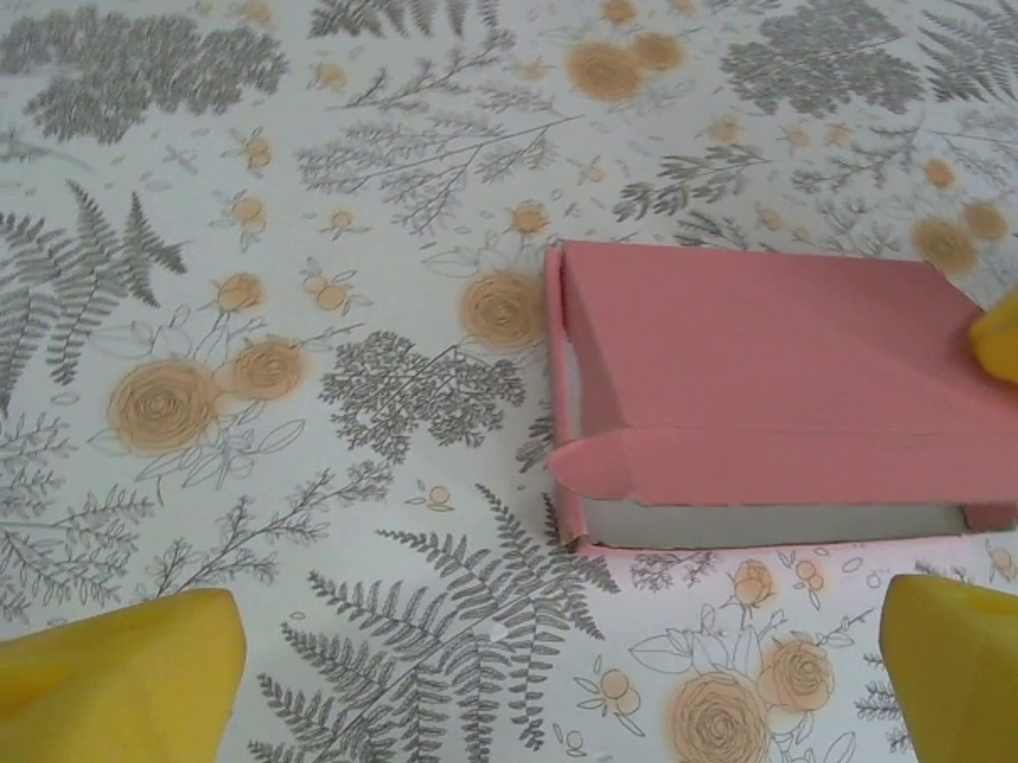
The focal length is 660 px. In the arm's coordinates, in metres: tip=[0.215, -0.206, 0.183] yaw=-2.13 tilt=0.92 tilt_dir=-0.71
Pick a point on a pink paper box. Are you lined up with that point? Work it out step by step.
Pink paper box: at (796, 384)
Going straight down, the gripper lands at: (468, 661)
Gap right in the image ≈ 0.103 m
Gap up in the image ≈ 0.084 m
Image right, in the arm's axes = (cos(yaw), sin(yaw)) = (cos(-2.13), sin(-2.13)) = (-0.531, -0.848)
Image up, in the arm's axes = (-sin(yaw), cos(yaw)) = (0.848, -0.531)
Move = gap right × image right + gap up × image up = 0.103 × (-0.531, -0.848) + 0.084 × (0.848, -0.531) = (0.017, -0.132) m
Goal = tip + move = (0.215, -0.206) + (0.017, -0.132) = (0.232, -0.338) m
Length of the move = √(0.017² + (-0.132)²) = 0.133 m
Lined up (within 0.02 m)? 0.133 ≥ 0.02, so no
